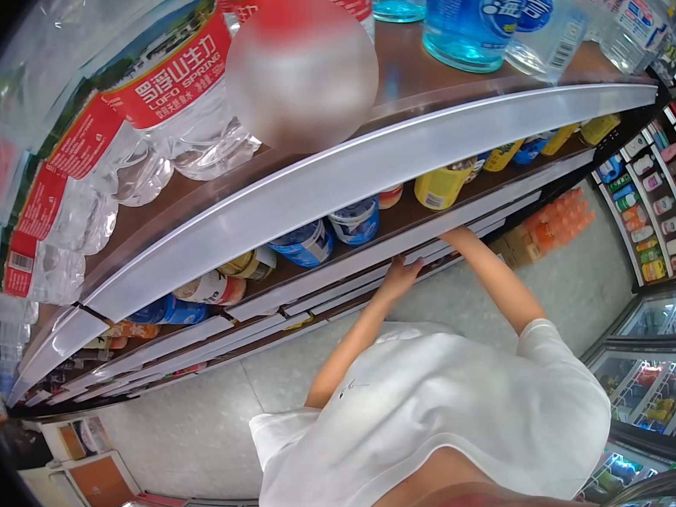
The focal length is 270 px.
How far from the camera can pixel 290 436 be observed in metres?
0.264

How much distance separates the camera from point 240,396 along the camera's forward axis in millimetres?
1373

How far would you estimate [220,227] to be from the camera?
149 mm

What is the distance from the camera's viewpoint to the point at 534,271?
124.6 cm

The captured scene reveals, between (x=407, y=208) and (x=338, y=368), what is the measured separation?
1.144 feet

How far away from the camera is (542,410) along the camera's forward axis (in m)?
0.161

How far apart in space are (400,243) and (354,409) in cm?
25.6

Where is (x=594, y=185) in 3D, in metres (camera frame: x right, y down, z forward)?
(1.847, -0.496, 1.193)

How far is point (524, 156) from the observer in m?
0.352

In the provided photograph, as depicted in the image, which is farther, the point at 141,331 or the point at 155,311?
the point at 141,331

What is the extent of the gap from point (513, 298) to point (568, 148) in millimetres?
385

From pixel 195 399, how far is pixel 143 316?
149.9 cm

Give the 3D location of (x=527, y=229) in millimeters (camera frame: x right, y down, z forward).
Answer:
(785, -99, 902)

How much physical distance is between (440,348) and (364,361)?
109 mm

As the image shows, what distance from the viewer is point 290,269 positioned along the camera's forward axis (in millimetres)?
410

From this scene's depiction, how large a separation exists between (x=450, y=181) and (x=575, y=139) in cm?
46.1

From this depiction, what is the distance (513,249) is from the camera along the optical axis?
101.2 cm

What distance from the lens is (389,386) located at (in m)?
0.277

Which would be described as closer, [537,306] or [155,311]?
[155,311]

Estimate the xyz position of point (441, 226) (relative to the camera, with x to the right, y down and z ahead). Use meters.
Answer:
(0.169, -0.044, 0.412)
